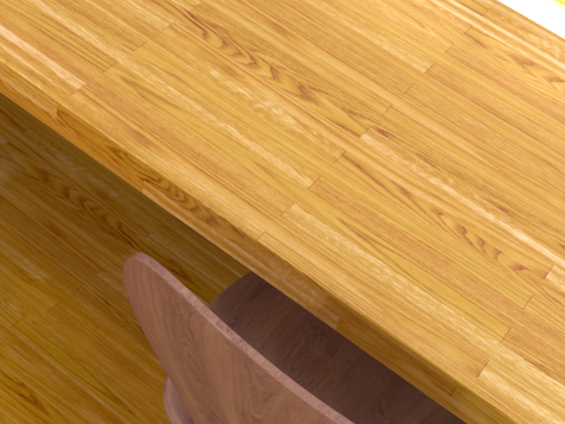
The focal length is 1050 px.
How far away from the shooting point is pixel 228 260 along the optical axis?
174 centimetres

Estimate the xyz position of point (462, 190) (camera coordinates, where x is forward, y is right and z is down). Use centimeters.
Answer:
(110, 19, -2)

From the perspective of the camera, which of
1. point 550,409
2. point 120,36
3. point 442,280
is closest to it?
point 550,409

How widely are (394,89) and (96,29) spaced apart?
13.3 inches

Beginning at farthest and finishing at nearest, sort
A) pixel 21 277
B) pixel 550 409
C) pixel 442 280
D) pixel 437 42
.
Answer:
pixel 21 277 → pixel 437 42 → pixel 442 280 → pixel 550 409

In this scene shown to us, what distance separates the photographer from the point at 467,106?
3.89 ft

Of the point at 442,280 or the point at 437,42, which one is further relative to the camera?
the point at 437,42

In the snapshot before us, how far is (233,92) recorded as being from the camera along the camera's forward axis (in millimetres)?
1133

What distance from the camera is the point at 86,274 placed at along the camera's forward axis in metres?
1.68

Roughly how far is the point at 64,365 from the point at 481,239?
76 centimetres

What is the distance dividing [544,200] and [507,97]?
0.15m

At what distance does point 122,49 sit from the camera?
3.75ft

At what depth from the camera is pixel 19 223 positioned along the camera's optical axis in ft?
5.63

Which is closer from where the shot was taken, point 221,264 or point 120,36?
point 120,36

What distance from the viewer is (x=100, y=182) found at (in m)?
1.80

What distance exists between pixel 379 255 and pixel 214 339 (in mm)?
238

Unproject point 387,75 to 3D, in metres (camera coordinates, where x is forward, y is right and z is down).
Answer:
(1.19, 0.12, -0.16)

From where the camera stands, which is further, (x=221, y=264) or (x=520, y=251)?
(x=221, y=264)

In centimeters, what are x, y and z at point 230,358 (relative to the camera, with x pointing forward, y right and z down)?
(85, -4, 12)

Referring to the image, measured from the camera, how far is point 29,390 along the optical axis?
60.7 inches

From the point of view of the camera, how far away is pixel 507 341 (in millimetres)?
992

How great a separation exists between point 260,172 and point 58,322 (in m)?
0.67

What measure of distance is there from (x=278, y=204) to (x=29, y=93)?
11.5 inches
